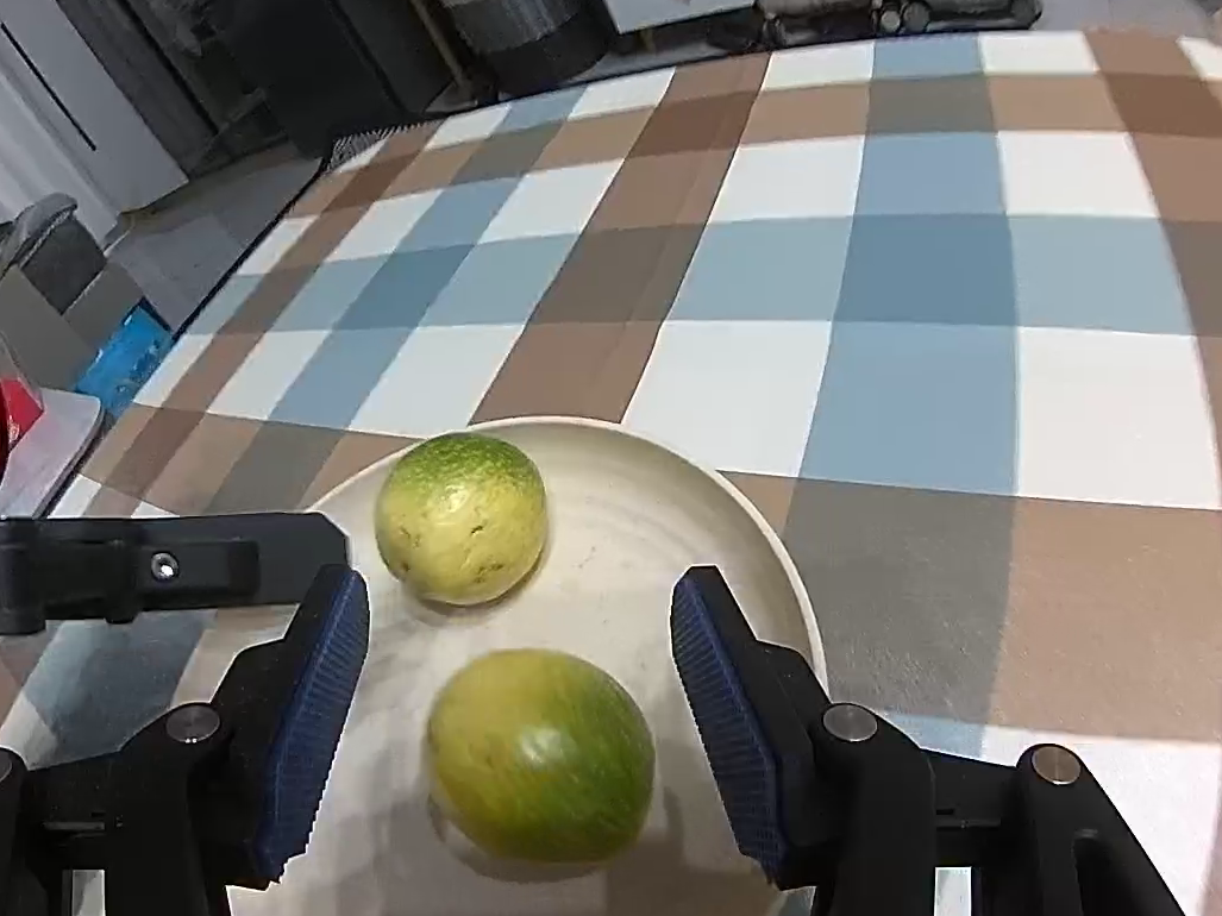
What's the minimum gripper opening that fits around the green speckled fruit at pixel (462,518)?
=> about 4.8 centimeters
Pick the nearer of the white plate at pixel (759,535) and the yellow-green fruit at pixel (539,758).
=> the yellow-green fruit
